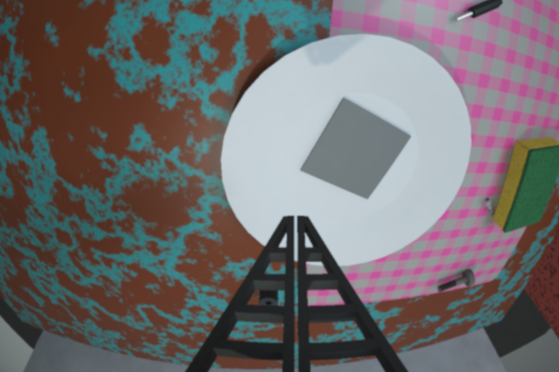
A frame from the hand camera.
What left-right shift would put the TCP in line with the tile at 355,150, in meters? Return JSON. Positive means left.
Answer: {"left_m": -0.048}
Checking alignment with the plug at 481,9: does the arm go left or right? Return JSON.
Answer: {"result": "right"}
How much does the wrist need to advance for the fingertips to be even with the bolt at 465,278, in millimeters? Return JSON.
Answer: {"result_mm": 107}
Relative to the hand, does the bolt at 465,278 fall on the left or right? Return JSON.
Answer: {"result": "right"}
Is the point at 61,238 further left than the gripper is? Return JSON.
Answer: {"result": true}
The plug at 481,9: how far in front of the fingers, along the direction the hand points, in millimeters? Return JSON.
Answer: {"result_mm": 114}
